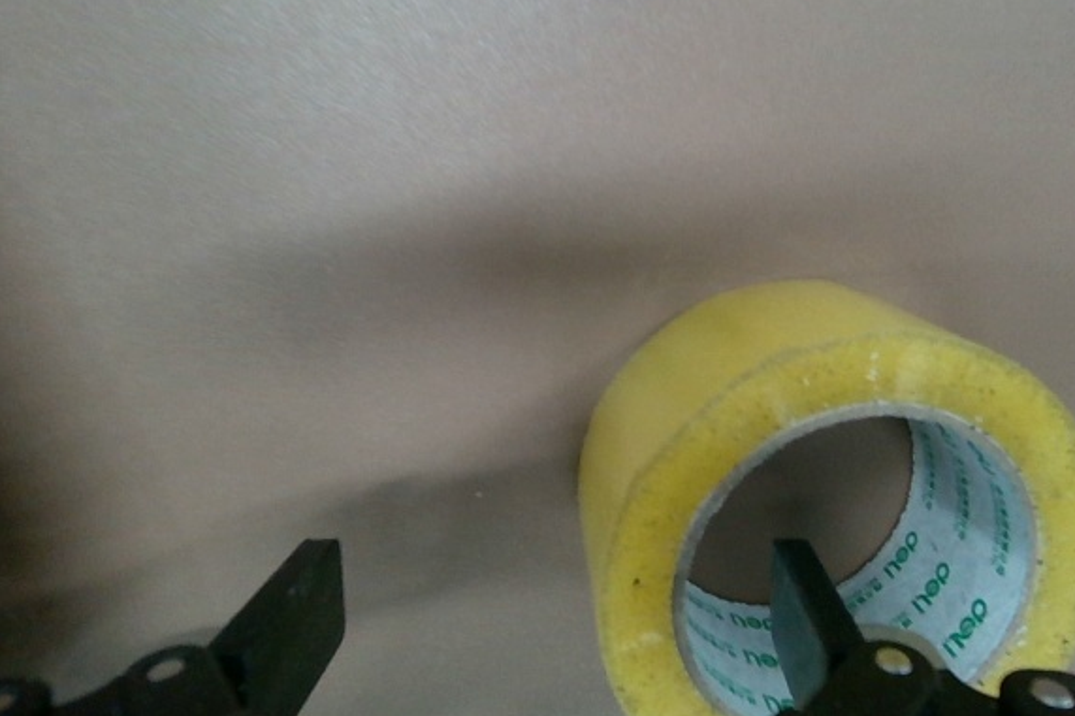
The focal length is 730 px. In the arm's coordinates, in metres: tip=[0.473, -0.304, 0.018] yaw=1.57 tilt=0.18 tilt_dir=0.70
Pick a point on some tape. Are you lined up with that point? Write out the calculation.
Tape: at (989, 564)
Spot straight below the gripper: (555, 520)
Offset right in the image ≈ 0.094 m
Offset up in the image ≈ -0.002 m
Image right, in the arm's axes = (cos(yaw), sin(yaw)) = (cos(1.57), sin(1.57)) = (0.001, 1.000)
Image up, in the arm's axes = (-sin(yaw), cos(yaw)) = (-1.000, 0.001)
Move = offset right × image right + offset up × image up = 0.094 × (0.001, 1.000) + (-0.002) × (-1.000, 0.001) = (0.002, 0.094) m
Target = tip + move = (0.473, -0.304) + (0.002, 0.094) = (0.475, -0.210) m
Distance to move = √(0.002² + 0.094²) = 0.094 m
Lined up (within 0.02 m)? 0.094 ≥ 0.02, so no
